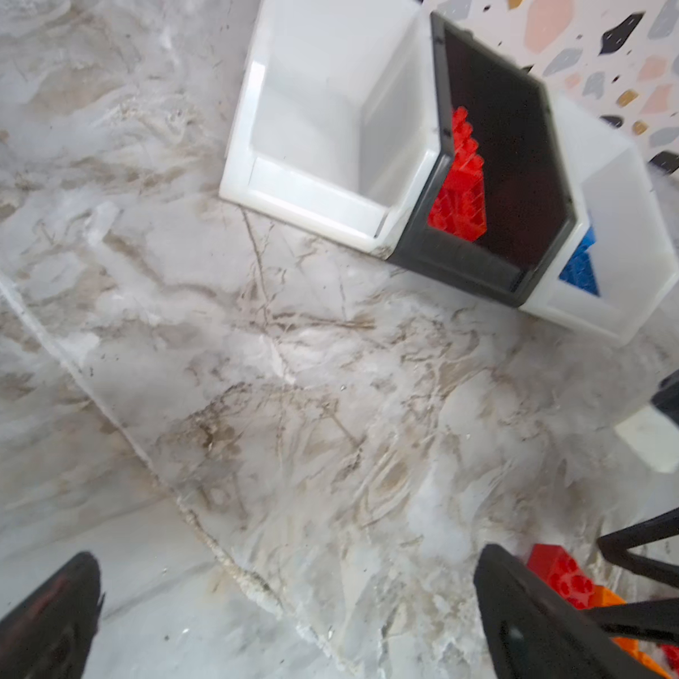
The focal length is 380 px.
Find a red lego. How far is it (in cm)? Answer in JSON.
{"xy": [457, 215], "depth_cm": 30.5}
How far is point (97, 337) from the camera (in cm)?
20.1
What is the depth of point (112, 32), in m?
0.268
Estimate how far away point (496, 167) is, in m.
0.337
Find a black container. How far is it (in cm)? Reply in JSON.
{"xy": [494, 267], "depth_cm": 27.8}
